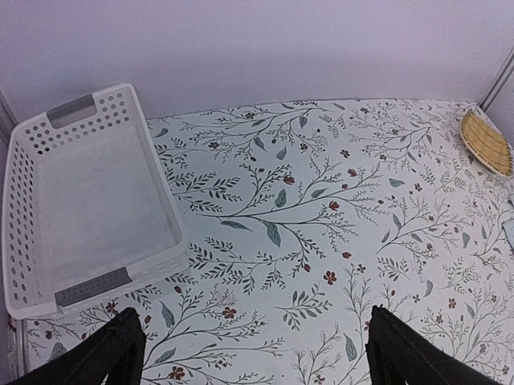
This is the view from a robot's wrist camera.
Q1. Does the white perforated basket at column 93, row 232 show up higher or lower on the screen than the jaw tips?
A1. higher

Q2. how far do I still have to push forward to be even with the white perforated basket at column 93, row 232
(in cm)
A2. 19.6

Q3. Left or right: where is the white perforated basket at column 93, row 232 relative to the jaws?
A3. left

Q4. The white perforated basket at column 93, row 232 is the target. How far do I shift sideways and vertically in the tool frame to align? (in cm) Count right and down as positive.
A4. [-21.2, 9.9]

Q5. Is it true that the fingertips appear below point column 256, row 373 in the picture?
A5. no

